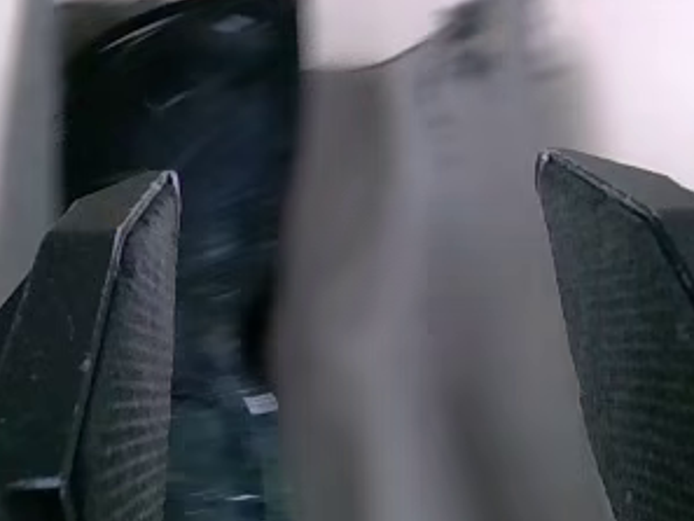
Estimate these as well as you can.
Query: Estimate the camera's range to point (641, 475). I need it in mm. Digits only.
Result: 82
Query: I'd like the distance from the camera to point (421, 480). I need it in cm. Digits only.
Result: 17.5
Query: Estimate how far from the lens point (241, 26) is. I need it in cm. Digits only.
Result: 16.9
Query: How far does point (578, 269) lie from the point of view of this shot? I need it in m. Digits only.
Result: 0.096
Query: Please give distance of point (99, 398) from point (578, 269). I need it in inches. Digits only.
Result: 2.0
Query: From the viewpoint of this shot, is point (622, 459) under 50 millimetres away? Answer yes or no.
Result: No
